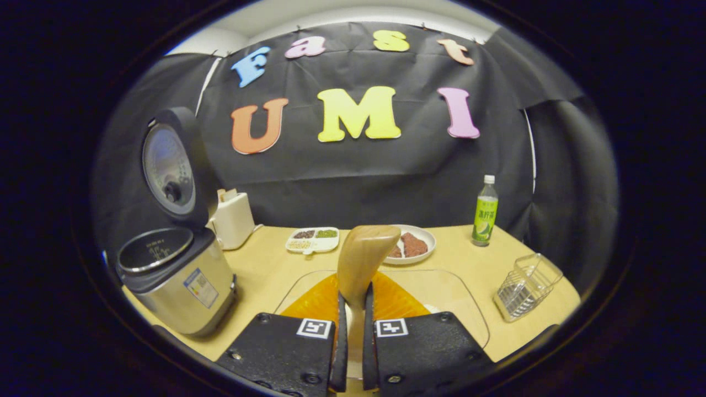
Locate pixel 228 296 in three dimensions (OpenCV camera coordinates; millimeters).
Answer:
(-201, 176, 199)

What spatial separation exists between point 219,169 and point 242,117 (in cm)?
31.8

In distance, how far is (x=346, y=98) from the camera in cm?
65.2

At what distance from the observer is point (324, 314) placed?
0.248 feet

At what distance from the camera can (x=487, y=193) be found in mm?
365

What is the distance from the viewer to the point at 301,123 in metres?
0.679

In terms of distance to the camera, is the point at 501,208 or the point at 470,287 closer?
the point at 470,287

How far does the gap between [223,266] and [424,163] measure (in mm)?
753

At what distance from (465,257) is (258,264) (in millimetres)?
530

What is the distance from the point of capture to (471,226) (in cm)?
54.8

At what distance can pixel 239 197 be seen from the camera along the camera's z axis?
1.729 ft

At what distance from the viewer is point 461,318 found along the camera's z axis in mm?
179

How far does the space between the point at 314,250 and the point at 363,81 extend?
80.4 cm

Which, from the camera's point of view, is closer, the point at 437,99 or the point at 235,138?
the point at 437,99

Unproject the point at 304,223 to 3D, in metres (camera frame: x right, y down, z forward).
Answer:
(-0.205, 0.110, 0.779)

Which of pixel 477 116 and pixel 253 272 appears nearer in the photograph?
pixel 253 272

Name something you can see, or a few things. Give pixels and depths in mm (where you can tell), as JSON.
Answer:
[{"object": "green bottle", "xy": [486, 212], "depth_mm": 365}, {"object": "wooden spoon", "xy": [367, 259], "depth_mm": 88}, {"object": "clear container", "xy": [463, 309]}, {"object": "clear chopstick holder", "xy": [527, 286]}, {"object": "round white plate", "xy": [429, 247], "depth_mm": 418}, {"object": "white boxy appliance", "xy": [233, 218], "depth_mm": 454}]

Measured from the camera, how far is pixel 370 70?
60.1 cm
